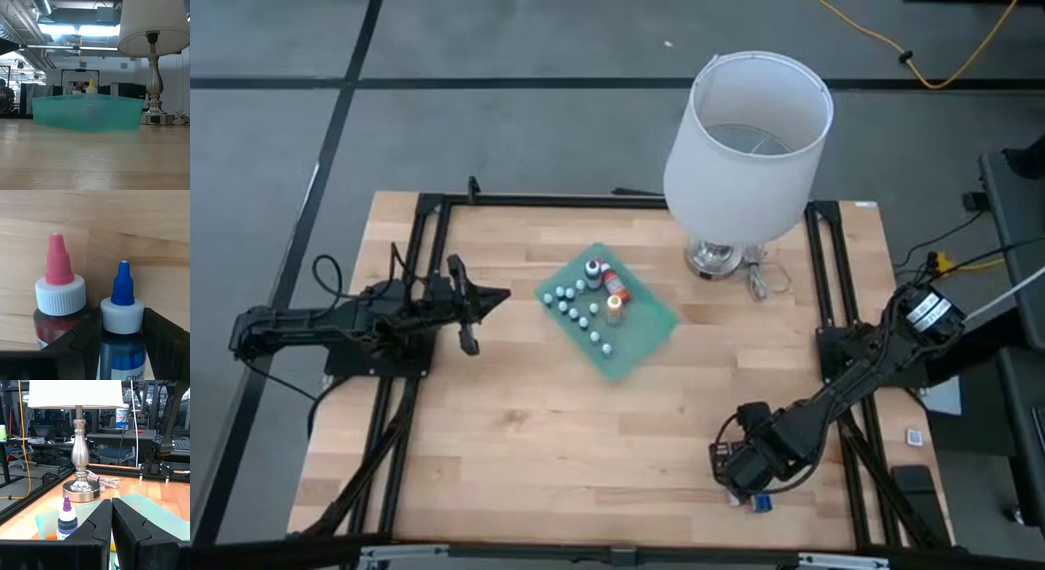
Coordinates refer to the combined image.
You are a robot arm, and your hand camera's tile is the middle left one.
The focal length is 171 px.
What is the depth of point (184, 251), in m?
0.103
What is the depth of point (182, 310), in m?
0.120
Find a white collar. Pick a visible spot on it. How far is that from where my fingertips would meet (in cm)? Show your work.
Where the fingertips would meet: pixel (125, 314), depth ≈ 10.9 cm
White collar: pixel (122, 318), depth ≈ 8.8 cm
Ahead = object depth − fingertip depth = 8.8 − 10.9 = -2.1 cm
Right of the fingertips ≈ -0.3 cm
Down from the fingertips ≈ -0.2 cm
Distance = √(ahead² + right² + down²) = √((-2.1)² + (-0.3)² + (-0.2)²) = 2.1 cm
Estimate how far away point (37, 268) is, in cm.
10.6
